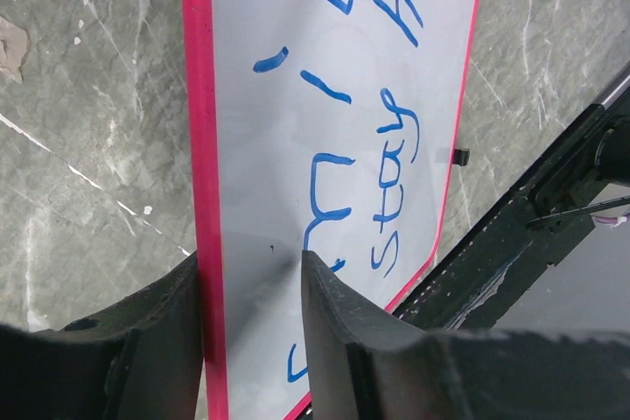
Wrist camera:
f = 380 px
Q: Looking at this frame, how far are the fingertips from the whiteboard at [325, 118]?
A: around 62 mm
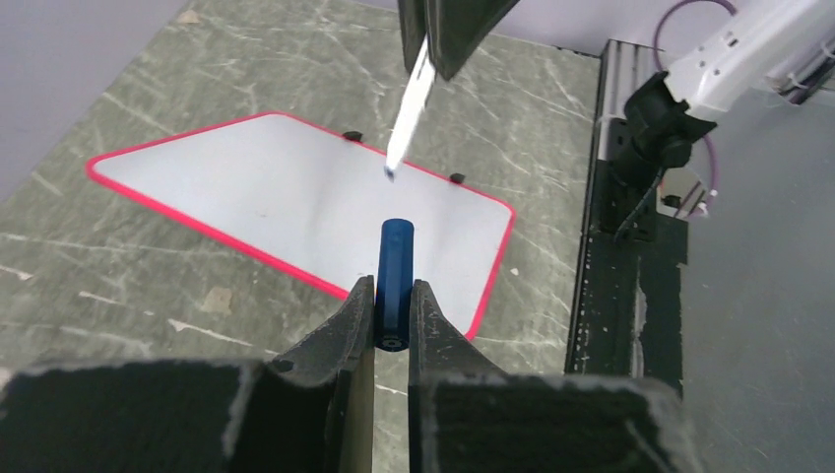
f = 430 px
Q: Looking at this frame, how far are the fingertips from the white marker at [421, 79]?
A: around 87 mm
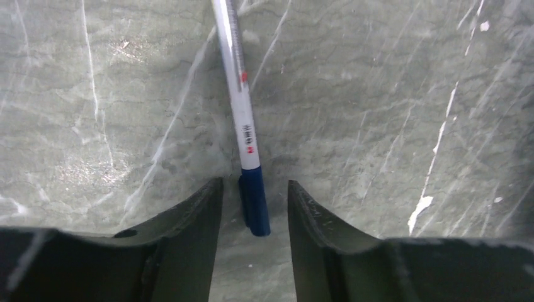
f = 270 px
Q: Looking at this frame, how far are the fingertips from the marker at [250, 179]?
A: around 4 mm
